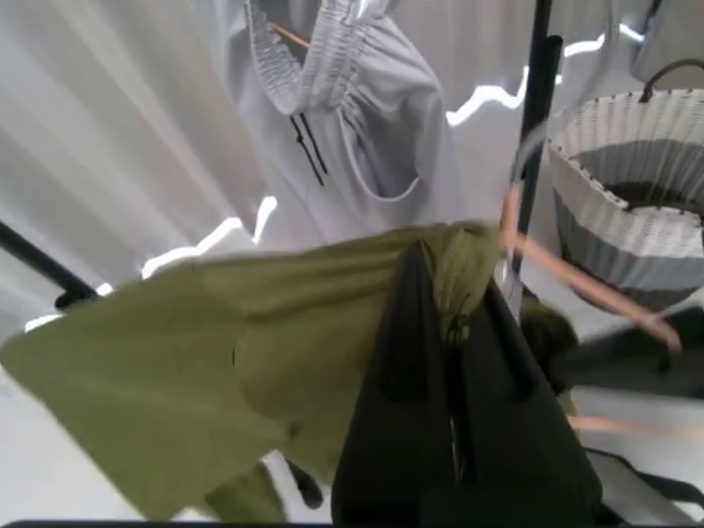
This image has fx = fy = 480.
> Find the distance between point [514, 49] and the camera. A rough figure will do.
~5 ft
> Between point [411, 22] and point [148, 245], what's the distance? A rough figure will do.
~3 ft
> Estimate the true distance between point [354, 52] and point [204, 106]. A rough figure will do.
~3 ft
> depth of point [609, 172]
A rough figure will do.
~4 ft
